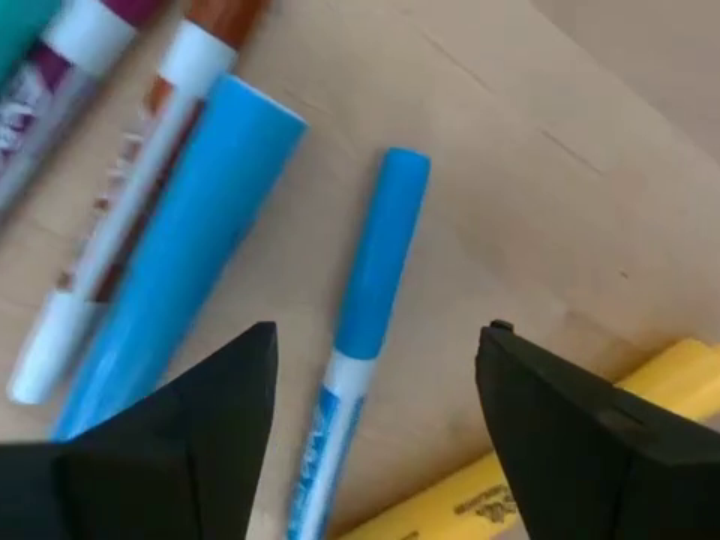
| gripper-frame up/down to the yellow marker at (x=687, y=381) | Down 1.3 centimetres. |
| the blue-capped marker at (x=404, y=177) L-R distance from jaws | Right 0.3 centimetres. |
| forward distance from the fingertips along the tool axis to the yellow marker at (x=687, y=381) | 0.9 centimetres. |
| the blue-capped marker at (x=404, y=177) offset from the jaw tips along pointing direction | 1.0 centimetres. |
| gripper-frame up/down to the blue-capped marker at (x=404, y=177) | Up 3.8 centimetres. |
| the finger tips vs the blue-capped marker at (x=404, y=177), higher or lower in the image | Lower. |
